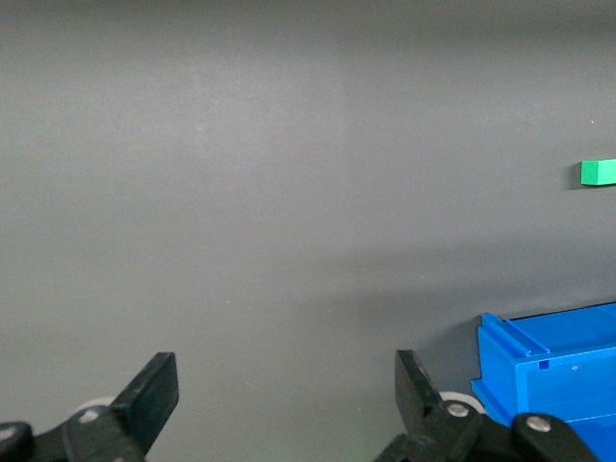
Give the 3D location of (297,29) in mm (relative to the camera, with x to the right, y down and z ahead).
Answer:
(-19, -290, 523)

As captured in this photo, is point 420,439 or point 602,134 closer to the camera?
point 420,439

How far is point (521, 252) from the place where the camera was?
585mm

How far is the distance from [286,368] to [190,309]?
0.597 feet

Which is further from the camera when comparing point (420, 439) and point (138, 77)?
point (138, 77)

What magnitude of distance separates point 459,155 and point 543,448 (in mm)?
527

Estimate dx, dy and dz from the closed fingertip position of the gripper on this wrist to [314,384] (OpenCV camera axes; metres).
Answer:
(0.016, 0.184, 0.449)

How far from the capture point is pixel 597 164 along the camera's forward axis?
0.546 m

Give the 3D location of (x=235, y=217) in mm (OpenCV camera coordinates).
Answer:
(-115, -28, 568)

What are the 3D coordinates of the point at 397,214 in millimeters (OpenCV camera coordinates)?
(133, -32, 571)

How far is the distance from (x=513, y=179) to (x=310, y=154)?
0.312 metres

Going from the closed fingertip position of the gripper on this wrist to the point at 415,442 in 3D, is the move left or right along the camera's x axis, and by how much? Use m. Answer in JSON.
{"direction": "right", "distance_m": 0.035}

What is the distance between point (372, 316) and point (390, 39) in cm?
41.4

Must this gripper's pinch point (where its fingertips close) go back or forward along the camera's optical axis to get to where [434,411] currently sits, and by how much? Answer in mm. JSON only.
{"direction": "back", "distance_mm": 56}

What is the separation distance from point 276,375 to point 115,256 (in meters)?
0.317

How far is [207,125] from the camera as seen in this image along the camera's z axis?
544 millimetres

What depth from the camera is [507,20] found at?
1.731ft

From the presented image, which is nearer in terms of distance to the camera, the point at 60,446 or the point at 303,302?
the point at 60,446

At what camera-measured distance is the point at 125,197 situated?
0.557 m

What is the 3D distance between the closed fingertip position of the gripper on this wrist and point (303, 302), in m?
0.429

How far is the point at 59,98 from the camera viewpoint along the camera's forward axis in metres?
0.531

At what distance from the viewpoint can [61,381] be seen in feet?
1.978

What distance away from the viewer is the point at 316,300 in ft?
1.937

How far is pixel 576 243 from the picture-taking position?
58.5 cm

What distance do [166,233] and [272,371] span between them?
277 millimetres
